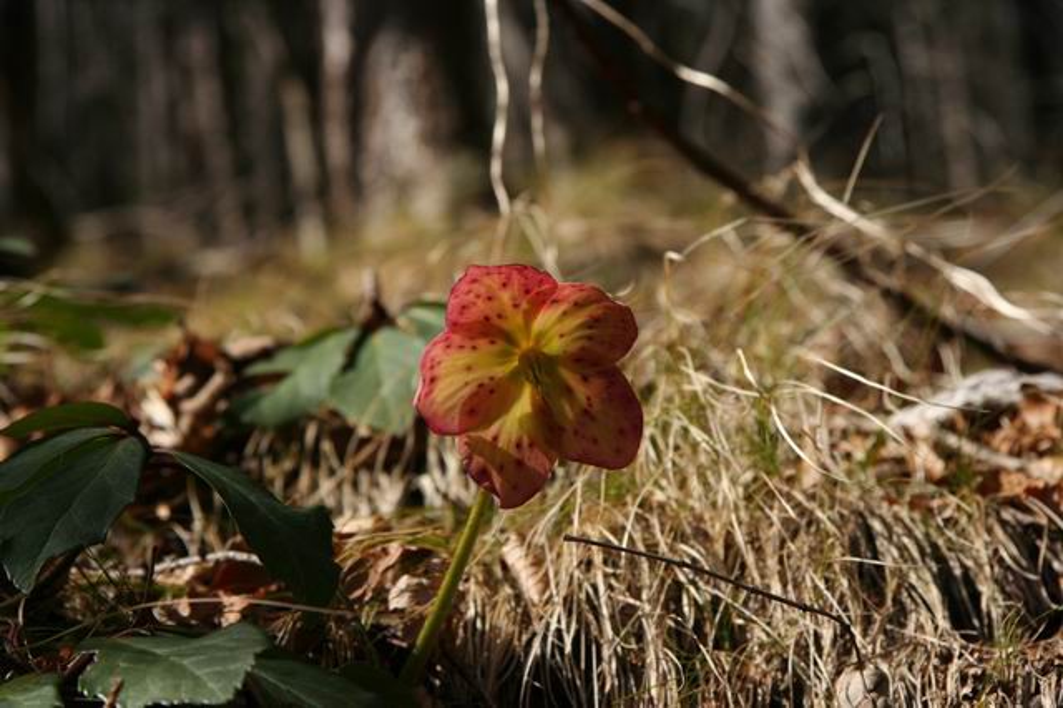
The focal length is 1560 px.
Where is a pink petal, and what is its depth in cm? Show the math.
Location: (512, 452)
Edge pixels: (490, 492), (540, 403)
Apparent span = sqrt((540 - 490)**2 + (492 - 403)**2) = 102 px
Actual span ~ 2.7 cm
Distance from the camera = focal length * actual span / apparent span = 1560 * 2.7 / 102 = 41.3 cm
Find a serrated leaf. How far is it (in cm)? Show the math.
Location: (276, 531)
Edge pixels: (175, 452), (334, 587)
Apparent span = sqrt((334 - 175)**2 + (587 - 452)**2) = 209 px
Actual span ~ 5.6 cm
Distance from the camera = focal length * actual span / apparent span = 1560 * 5.6 / 209 = 41.8 cm
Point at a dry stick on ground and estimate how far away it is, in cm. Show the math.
Location: (726, 580)
Edge pixels: (567, 534), (856, 634)
Apparent span = sqrt((856 - 567)**2 + (634 - 534)**2) = 306 px
Actual span ~ 8.6 cm
Distance from the camera = focal length * actual span / apparent span = 1560 * 8.6 / 306 = 43.8 cm
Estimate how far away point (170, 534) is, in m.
0.588
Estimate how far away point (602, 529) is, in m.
0.520
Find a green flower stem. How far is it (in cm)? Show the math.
Location: (445, 592)
Edge pixels: (407, 683), (487, 492)
Apparent span = sqrt((487 - 407)**2 + (683 - 492)**2) = 207 px
Actual span ~ 5.7 cm
Distance from the camera = focal length * actual span / apparent span = 1560 * 5.7 / 207 = 43.0 cm
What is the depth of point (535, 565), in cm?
52.6
